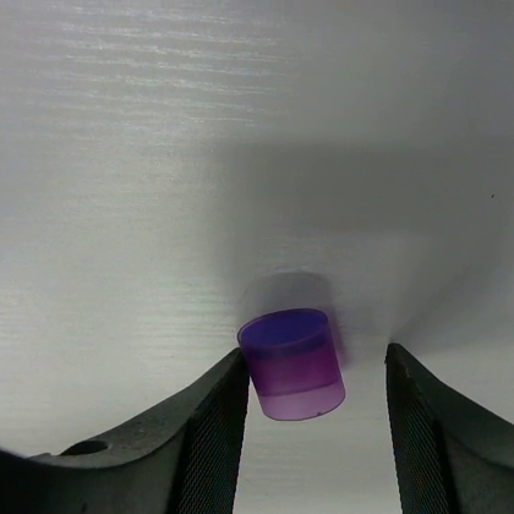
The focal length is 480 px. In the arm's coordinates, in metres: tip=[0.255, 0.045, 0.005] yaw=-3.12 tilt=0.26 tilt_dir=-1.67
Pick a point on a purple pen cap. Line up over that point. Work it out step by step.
Purple pen cap: pixel (291, 365)
Spot straight below the gripper: (313, 356)
Gap right in the image ~ -0.006 m
Gap up in the image ~ 0.008 m
Image right, in the arm's axes = (cos(yaw), sin(yaw)) = (cos(-3.12), sin(-3.12)) = (-1.000, -0.022)
Image up, in the arm's axes = (-sin(yaw), cos(yaw)) = (0.022, -1.000)
Move = gap right * image right + gap up * image up = -0.006 * (-1.000, -0.022) + 0.008 * (0.022, -1.000) = (0.006, -0.008) m
New position = tip + move = (0.255, 0.045) + (0.006, -0.008) = (0.261, 0.037) m
Distance to move = sqrt(0.006**2 + (-0.008)**2) = 0.010 m
Already lined up (within 0.02 m)? 0.010 < 0.02, so yes
